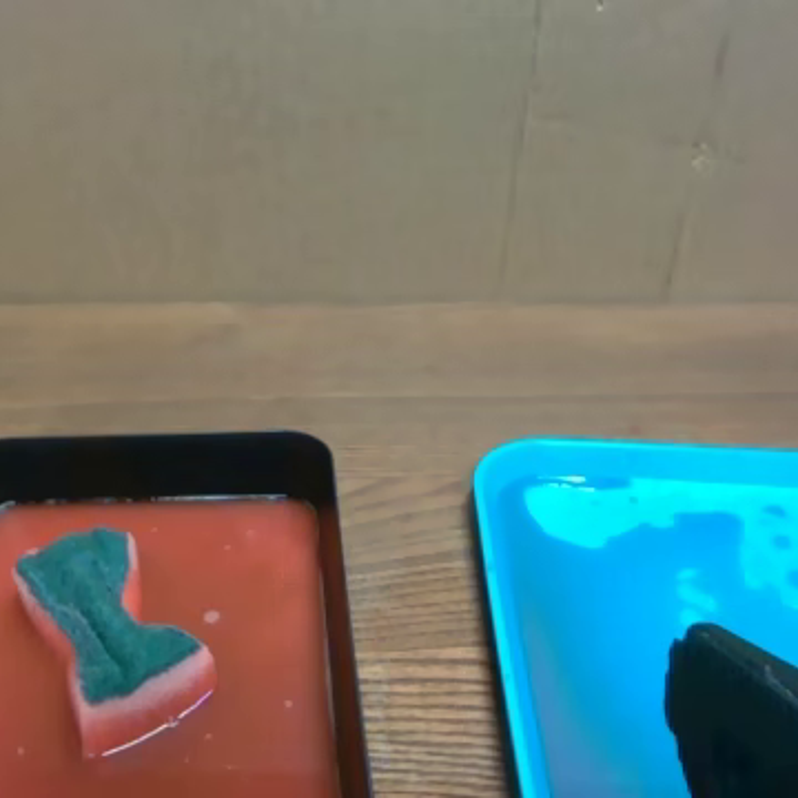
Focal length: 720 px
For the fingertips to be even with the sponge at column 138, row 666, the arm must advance 11.8 centimetres.
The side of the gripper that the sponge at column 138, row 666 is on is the left.
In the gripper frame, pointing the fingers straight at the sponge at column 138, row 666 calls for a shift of 6.5 centimetres left and 12.5 centimetres down.
